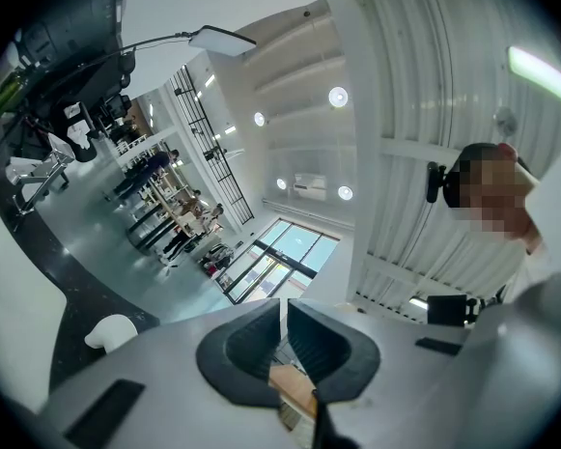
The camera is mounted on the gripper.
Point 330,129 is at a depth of 453.7 centimetres.
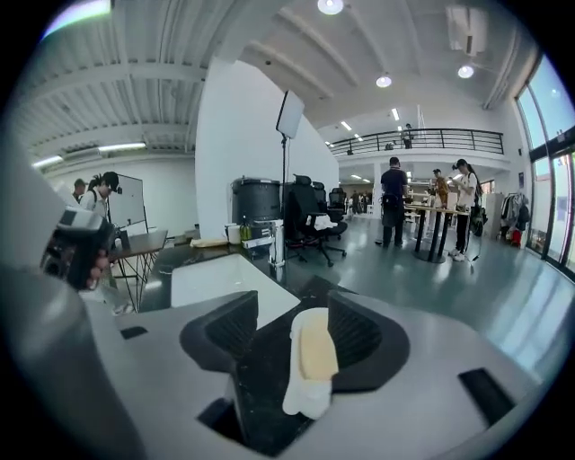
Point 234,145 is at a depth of 139.8 centimetres.
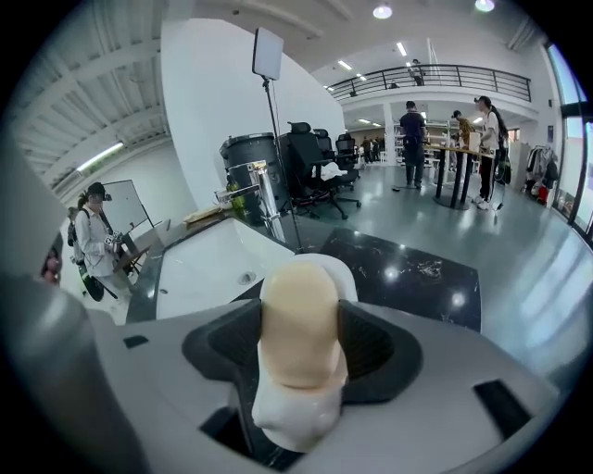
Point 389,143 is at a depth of 405.4 centimetres.
